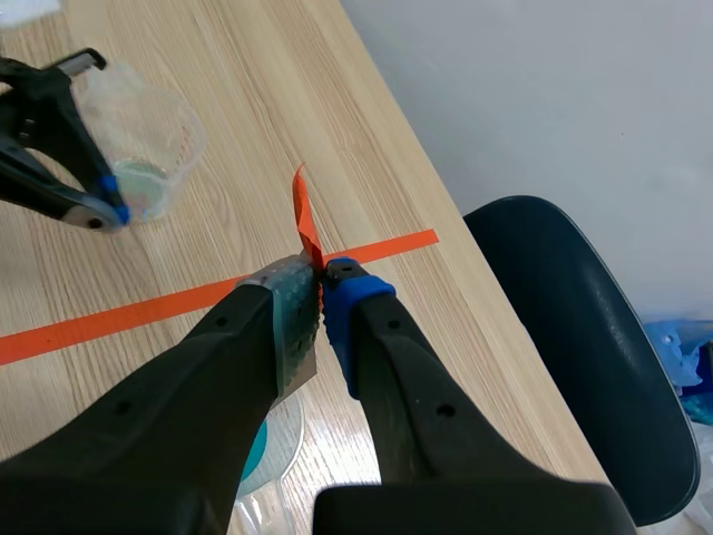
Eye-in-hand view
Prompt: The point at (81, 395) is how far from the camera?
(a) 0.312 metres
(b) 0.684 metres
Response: (a)

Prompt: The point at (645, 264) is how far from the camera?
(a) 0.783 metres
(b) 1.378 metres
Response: (b)

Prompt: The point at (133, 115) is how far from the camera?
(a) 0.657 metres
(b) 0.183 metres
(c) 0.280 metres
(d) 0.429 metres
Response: (d)

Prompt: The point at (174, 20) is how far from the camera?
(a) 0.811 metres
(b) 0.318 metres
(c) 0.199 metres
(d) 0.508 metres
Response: (d)

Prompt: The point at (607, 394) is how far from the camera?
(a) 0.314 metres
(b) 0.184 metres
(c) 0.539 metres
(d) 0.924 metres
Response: (c)

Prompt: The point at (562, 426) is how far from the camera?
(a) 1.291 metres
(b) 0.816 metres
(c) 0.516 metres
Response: (c)

